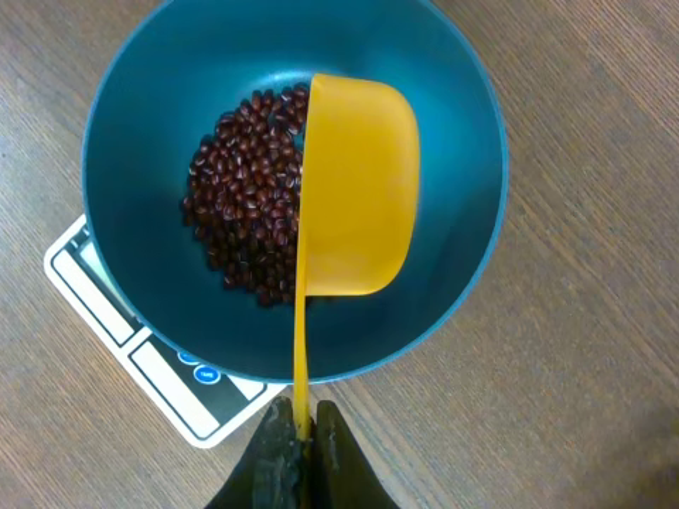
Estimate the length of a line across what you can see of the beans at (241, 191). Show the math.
Actual span: about 10.0 cm
Edges: (235, 289), (248, 99)
Span in pixels = sqrt((248 - 235)^2 + (289 - 99)^2) = 190 px
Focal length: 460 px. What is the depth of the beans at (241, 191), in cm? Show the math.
Depth = focal length * actual span / span in pixels = 460 * 10.0 / 190 = 24.2 cm
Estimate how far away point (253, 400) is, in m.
0.262
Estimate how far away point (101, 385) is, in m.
0.287
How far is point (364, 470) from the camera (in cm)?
6.4
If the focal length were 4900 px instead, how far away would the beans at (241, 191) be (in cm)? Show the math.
Depth = focal length * actual span / span in pixels = 4900 * 10.0 / 190 = 257.9 cm
